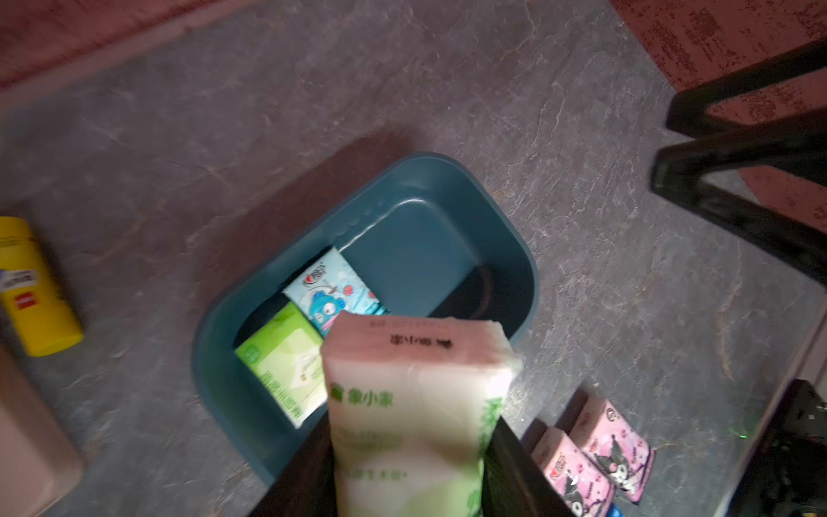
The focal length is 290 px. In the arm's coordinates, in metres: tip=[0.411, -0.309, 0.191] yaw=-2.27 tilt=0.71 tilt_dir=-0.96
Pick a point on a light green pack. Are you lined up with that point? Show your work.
Light green pack: at (280, 352)
Where the gripper would land, going straight down: (410, 421)
Offset right in the image ≈ -0.068 m
Offset up in the image ≈ 0.009 m
Image right, in the arm's axes = (cos(yaw), sin(yaw)) = (cos(-2.27), sin(-2.27)) = (-0.644, -0.765)
Image up, in the arm's axes = (-sin(yaw), cos(yaw)) = (0.765, -0.644)
Move = offset right × image right + offset up × image up = -0.068 × (-0.644, -0.765) + 0.009 × (0.765, -0.644) = (0.051, 0.046) m
Goal = tip + move = (0.411, -0.309) + (0.051, 0.046) = (0.462, -0.263) m
Distance to move = √(0.051² + 0.046²) = 0.069 m
Lined up (within 0.02 m)? 0.069 ≥ 0.02, so no
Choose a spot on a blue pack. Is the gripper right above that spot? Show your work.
Blue pack: at (328, 289)
Where the gripper would land, going straight down: (410, 421)
Offset right in the image ≈ -0.036 m
Offset up in the image ≈ 0.055 m
Image right, in the arm's axes = (cos(yaw), sin(yaw)) = (cos(-2.27), sin(-2.27)) = (-0.644, -0.765)
Image up, in the arm's axes = (-sin(yaw), cos(yaw)) = (0.765, -0.644)
Move = offset right × image right + offset up × image up = -0.036 × (-0.644, -0.765) + 0.055 × (0.765, -0.644) = (0.065, -0.008) m
Goal = tip + move = (0.411, -0.309) + (0.065, -0.008) = (0.476, -0.317) m
Distance to move = √(0.065² + (-0.008)²) = 0.065 m
Lined up (within 0.02 m)? 0.065 ≥ 0.02, so no
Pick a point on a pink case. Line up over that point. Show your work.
Pink case: at (604, 437)
Where the gripper would land, going straight down: (410, 421)
Offset right in the image ≈ 0.223 m
Offset up in the image ≈ -0.069 m
Image right, in the arm's axes = (cos(yaw), sin(yaw)) = (cos(-2.27), sin(-2.27)) = (-0.644, -0.765)
Image up, in the arm's axes = (-sin(yaw), cos(yaw)) = (0.765, -0.644)
Move = offset right × image right + offset up × image up = 0.223 × (-0.644, -0.765) + (-0.069) × (0.765, -0.644) = (-0.196, -0.126) m
Goal = tip + move = (0.411, -0.309) + (-0.196, -0.126) = (0.215, -0.435) m
Distance to move = √((-0.196)² + (-0.126)²) = 0.233 m
Lined up before the move (within 0.02 m)? 0.233 ≥ 0.02, so no
